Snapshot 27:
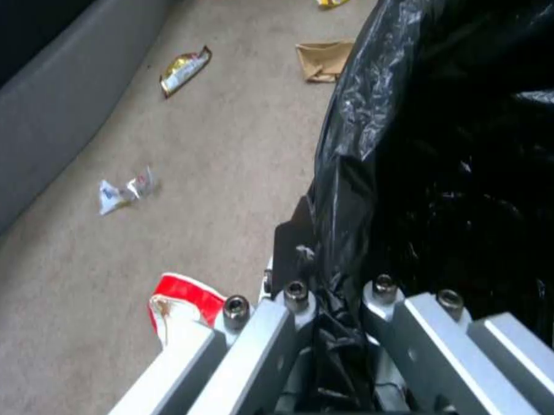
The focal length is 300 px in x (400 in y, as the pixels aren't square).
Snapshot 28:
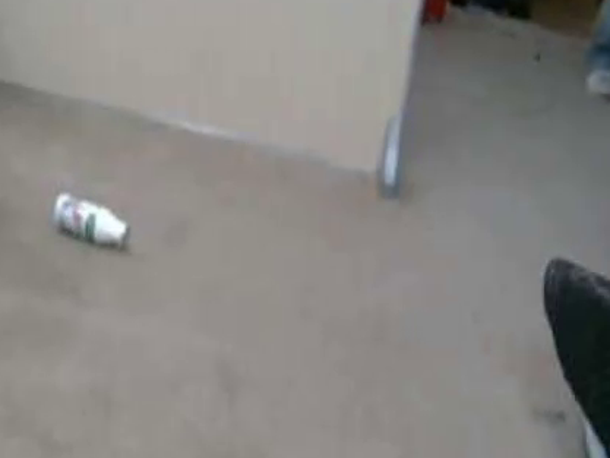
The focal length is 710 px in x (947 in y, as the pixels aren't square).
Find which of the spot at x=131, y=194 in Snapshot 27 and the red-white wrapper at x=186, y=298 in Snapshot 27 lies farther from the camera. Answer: spot at x=131, y=194 in Snapshot 27
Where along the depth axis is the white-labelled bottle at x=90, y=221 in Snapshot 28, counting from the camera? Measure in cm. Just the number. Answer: 125.1
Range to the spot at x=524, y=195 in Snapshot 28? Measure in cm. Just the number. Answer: 199.7
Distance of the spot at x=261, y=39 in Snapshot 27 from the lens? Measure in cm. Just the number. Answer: 104.2
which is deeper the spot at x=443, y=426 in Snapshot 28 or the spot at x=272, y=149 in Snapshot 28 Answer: spot at x=272, y=149 in Snapshot 28
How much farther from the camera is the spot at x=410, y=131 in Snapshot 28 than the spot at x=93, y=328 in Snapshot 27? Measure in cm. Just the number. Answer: 172.3
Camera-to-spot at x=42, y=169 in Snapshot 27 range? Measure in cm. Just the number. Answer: 74.7
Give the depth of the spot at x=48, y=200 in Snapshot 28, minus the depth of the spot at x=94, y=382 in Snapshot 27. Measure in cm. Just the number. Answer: 86.6
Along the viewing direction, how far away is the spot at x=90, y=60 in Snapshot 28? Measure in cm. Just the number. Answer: 183.3
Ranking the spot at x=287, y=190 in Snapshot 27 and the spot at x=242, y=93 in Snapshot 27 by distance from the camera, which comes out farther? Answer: spot at x=242, y=93 in Snapshot 27
